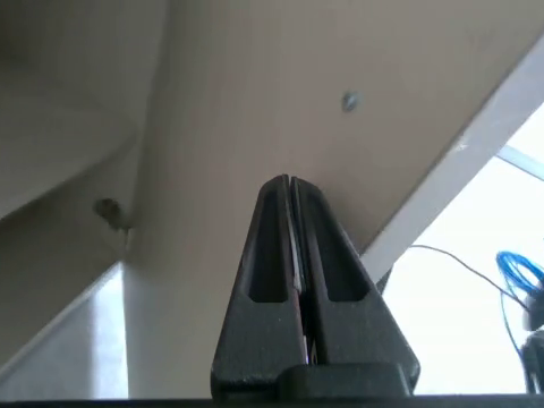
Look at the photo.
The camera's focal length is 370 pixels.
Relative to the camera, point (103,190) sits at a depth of 59.0 centimeters.
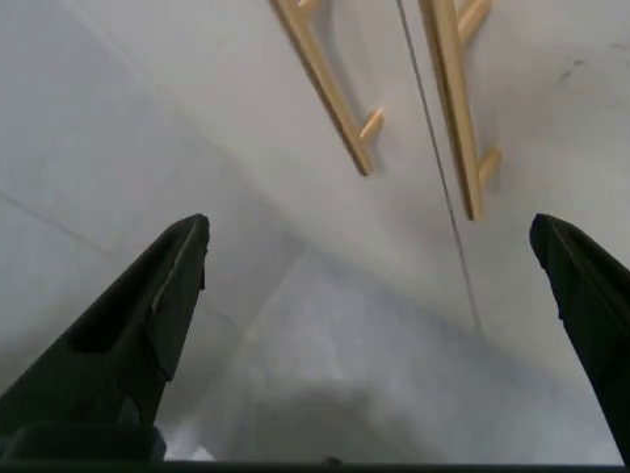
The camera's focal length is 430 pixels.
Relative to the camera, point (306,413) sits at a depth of 83.0 centimeters.
